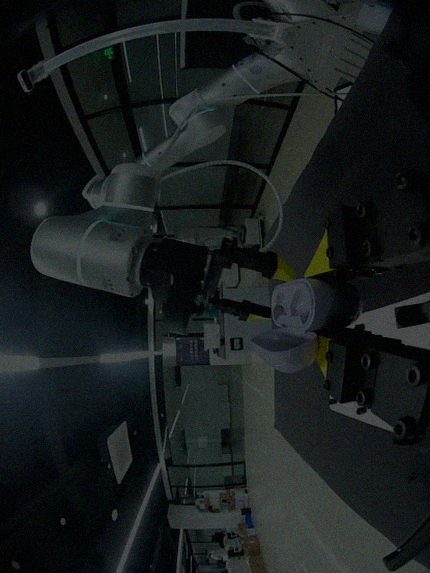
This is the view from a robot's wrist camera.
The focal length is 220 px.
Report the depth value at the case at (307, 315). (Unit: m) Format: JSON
{"answer_m": 0.10}

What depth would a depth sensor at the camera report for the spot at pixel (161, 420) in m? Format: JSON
{"answer_m": 4.57}

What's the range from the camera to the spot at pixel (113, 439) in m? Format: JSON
{"answer_m": 2.43}

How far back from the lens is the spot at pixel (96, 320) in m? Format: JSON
{"answer_m": 3.07}

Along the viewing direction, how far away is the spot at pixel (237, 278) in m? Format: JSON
{"answer_m": 4.83}

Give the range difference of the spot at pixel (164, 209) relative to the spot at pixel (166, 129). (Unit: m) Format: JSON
{"answer_m": 1.46}

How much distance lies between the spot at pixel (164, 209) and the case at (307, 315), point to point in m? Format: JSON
{"answer_m": 3.94}

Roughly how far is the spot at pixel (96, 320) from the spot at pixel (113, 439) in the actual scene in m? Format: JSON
{"answer_m": 1.89}

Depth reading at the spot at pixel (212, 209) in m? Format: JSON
{"answer_m": 3.72}

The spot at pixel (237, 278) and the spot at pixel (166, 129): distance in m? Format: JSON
{"answer_m": 3.40}

